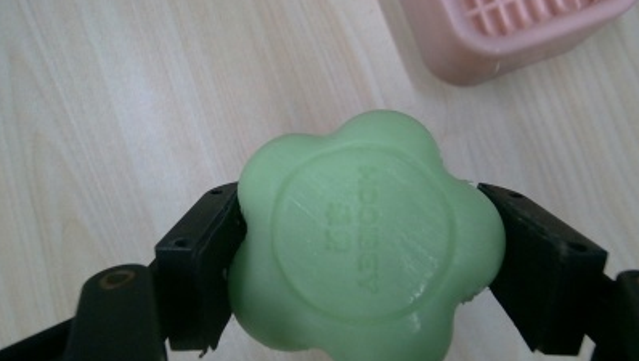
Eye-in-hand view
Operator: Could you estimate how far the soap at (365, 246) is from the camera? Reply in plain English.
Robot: In camera coordinates, the soap at (365, 246) has a depth of 6.9 cm.
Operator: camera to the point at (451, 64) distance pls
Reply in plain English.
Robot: Relative to the camera, the point at (451, 64) sits at a depth of 15.4 cm.
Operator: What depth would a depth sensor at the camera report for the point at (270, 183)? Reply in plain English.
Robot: Looking through the camera, the point at (270, 183) is about 7.7 cm away.
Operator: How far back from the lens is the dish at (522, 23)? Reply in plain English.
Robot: From the viewpoint of this photo, the dish at (522, 23) is 15.2 cm away.
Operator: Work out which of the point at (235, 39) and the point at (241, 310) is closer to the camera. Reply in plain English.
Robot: Checking the point at (235, 39) against the point at (241, 310), the one with less depth is the point at (241, 310).
